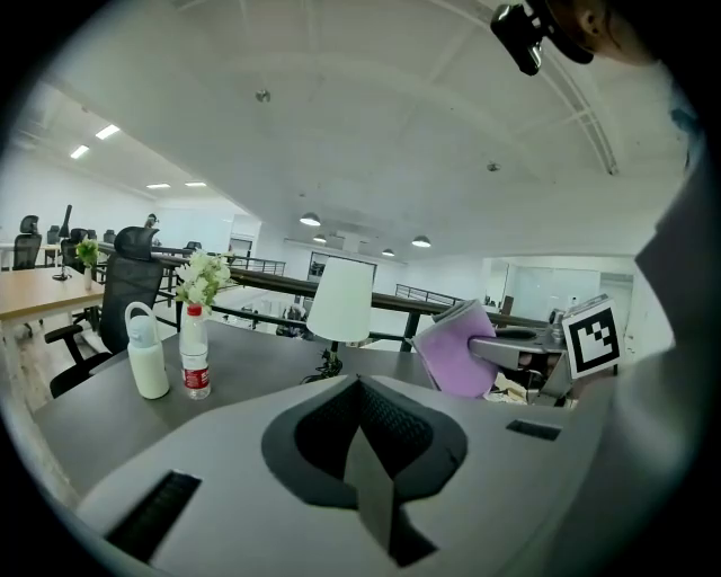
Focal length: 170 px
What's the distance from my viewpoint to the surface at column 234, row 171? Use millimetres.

Somewhere near 2271 mm.

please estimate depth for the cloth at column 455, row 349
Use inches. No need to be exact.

Maybe 9 in.

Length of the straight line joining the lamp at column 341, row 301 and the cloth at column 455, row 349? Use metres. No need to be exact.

approx 0.23 m

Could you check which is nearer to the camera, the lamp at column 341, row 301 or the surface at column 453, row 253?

The lamp at column 341, row 301, by the look of it.

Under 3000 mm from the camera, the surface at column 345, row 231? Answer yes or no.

No

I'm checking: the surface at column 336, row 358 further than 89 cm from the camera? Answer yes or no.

No

